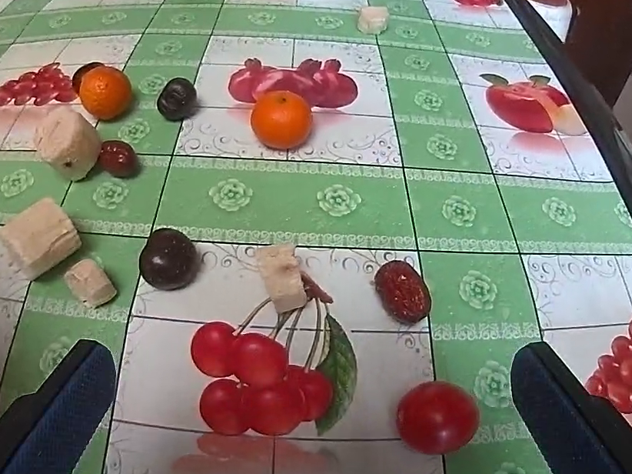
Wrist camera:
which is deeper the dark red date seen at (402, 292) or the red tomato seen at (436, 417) dark red date
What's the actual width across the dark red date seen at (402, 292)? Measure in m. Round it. 0.02
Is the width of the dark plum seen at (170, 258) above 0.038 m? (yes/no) No
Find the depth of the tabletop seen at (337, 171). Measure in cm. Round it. 27
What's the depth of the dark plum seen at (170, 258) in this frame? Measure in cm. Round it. 20
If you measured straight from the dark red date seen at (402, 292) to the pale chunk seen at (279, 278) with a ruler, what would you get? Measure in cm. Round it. 5
